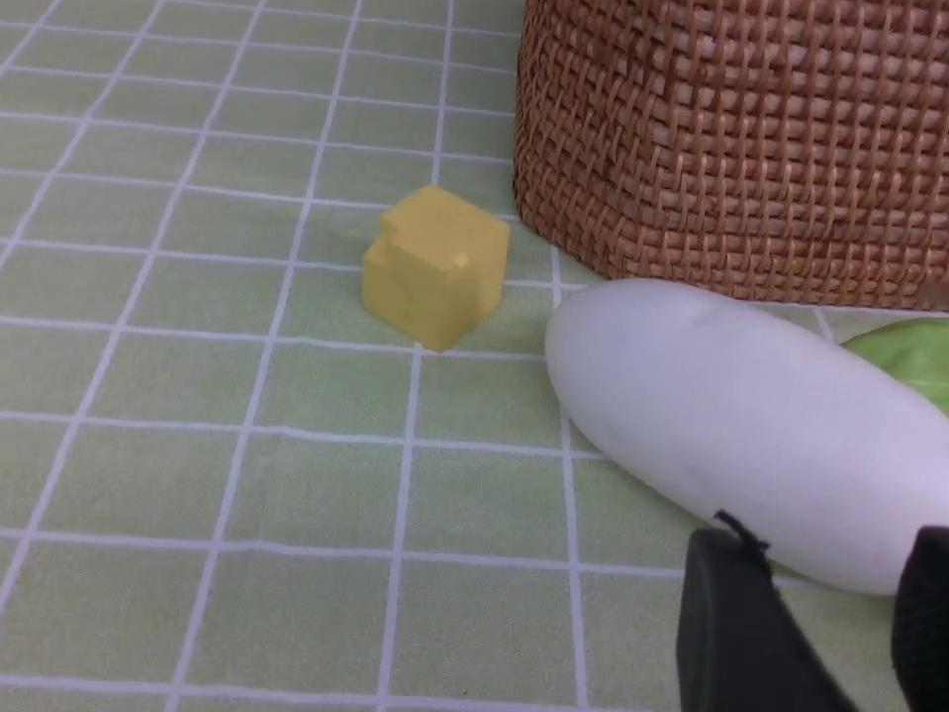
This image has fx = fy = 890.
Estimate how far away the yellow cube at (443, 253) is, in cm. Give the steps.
Physical size ≈ 4.6 cm
Endpoints: (402, 332), (469, 204)
Size in the image = sqrt((469 - 402)^2 + (332 - 204)^2) = 144 px
Depth = focal length * physical size / size in the image = 890 * 4.6 / 144 = 28.4 cm
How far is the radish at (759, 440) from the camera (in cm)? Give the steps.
Physical size ≈ 5.0 cm
Endpoints: (721, 509), (818, 337)
Size in the image = sqrt((818 - 721)^2 + (509 - 337)^2) = 197 px
Depth = focal length * physical size / size in the image = 890 * 5.0 / 197 = 22.6 cm
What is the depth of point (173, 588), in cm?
22.2
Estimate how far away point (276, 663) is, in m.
0.21
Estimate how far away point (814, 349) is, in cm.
22.3
